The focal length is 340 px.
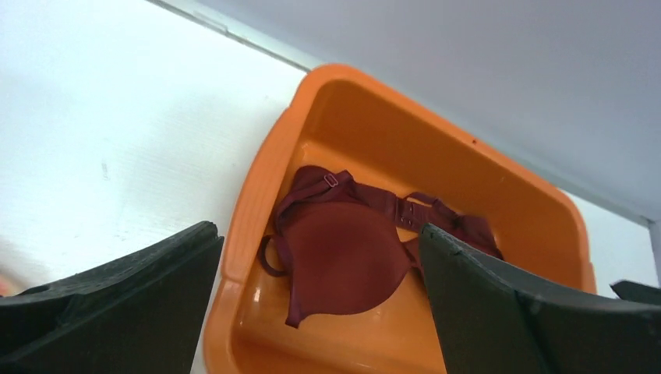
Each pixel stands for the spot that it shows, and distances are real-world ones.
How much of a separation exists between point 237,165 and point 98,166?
4.79 inches

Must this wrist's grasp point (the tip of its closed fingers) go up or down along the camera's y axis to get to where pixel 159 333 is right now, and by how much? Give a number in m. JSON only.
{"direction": "down", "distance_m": 0.024}

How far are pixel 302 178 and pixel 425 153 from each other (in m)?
0.137

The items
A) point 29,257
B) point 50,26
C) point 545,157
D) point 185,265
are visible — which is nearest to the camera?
point 185,265

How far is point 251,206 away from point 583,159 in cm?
55.7

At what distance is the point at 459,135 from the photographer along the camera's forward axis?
344 mm

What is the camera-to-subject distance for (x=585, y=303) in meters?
0.063

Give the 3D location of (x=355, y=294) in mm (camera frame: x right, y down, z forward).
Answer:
(26, 101, 330)

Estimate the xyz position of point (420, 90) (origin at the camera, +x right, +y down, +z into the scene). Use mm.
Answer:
(126, -138, 461)

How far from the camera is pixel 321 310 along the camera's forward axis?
0.991 feet

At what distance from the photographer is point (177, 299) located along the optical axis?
0.354 ft

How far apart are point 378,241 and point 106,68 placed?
1.042 feet

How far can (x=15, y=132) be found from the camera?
27.7 centimetres

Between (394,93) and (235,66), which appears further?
(235,66)

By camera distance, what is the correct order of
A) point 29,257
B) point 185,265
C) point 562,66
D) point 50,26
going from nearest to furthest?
point 185,265
point 29,257
point 50,26
point 562,66

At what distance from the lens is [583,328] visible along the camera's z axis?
51 mm

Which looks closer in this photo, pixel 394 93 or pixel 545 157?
pixel 394 93

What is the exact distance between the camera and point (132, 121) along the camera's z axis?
317 millimetres

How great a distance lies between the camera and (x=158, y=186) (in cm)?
31.2

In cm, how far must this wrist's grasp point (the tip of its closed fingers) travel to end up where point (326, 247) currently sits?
18.1

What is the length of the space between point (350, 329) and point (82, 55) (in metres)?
0.374

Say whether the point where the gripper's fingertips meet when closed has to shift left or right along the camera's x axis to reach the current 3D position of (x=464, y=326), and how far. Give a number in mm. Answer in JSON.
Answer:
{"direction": "right", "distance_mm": 44}

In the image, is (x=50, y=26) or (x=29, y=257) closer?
(x=29, y=257)

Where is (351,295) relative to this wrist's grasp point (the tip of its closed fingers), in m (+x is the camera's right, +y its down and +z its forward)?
(0.028, 0.084, 0.179)

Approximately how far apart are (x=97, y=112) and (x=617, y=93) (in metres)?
0.568

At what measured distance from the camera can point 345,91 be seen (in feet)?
1.034

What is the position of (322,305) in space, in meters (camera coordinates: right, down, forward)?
(-0.006, 0.103, 0.307)
